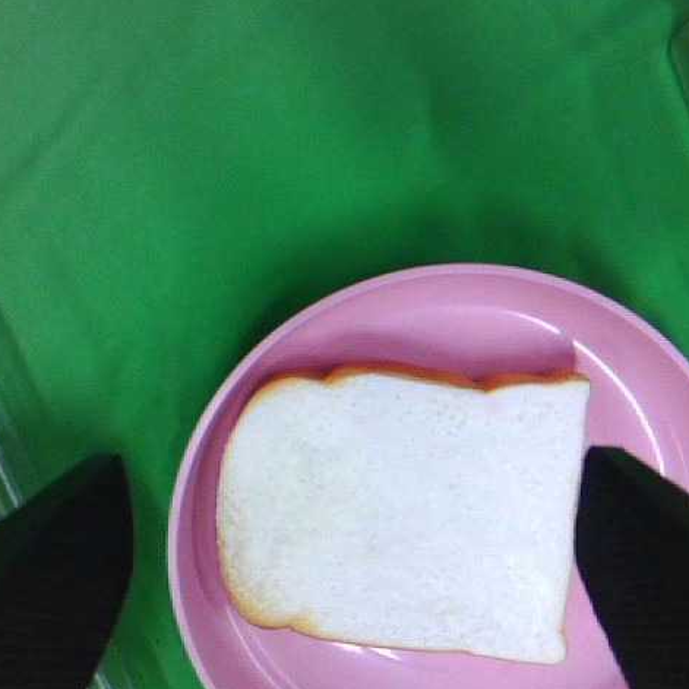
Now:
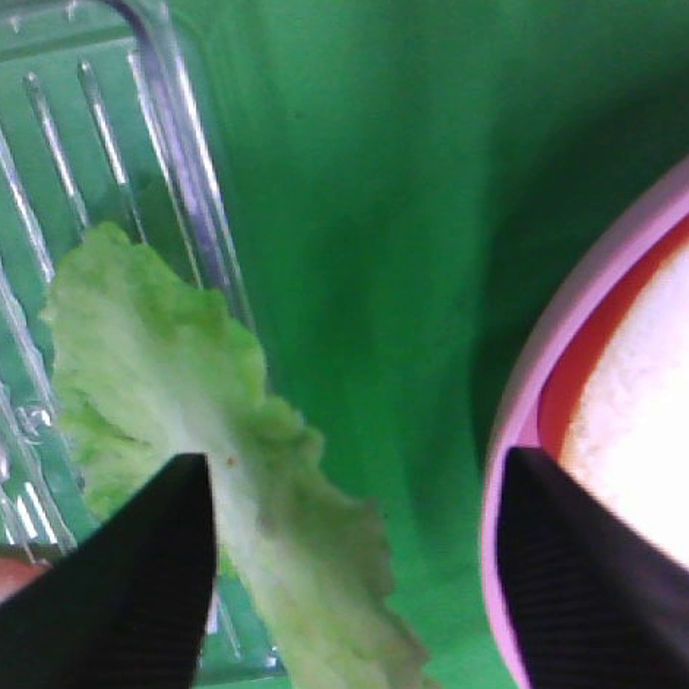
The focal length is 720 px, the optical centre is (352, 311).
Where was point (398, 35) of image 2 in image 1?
[94, 354]
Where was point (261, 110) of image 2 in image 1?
[32, 403]
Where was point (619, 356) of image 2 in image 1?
[227, 493]
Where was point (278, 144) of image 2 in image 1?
[44, 418]
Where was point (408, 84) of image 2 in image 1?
[105, 375]
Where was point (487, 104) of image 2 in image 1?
[148, 376]
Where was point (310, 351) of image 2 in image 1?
hidden
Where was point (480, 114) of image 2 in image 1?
[146, 382]
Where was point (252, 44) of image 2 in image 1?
[22, 373]
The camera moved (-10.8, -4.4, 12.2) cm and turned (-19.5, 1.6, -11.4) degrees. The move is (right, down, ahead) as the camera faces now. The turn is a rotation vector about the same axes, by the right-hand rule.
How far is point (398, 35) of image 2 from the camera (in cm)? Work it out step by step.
In image 1: (94, 354)
Lens distortion: small
With the camera's turn undone = (94, 354) rotated by (19.5, -1.6, 11.4) degrees = (79, 45)
Disparity in x = 79 - 398 = -319 px
Pixels from centre = 79 - 352 = -273 px
Depth = (focal length · move right - pixels from centre · move ahead) / disparity = (720 · (-10.8) - (-273) · 12.2) / (-319) = (-7776 - (-3330.6)) / (-319) = -4445.4 / (-319) = 13.9 cm
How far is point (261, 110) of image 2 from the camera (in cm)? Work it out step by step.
In image 1: (32, 403)
Lens distortion: small
With the camera's turn undone = (32, 403) rotated by (19.5, -1.6, 11.4) degrees = (10, 85)
Disparity in x = 10 - 261 = -251 px
Pixels from centre = 10 - 352 = -342 px
Depth = (focal length · move right - pixels from centre · move ahead) / disparity = (720 · (-10.8) - (-342) · 12.2) / (-251) = (-7776 - (-4172.4)) / (-251) = -3603.6 / (-251) = 14.4 cm
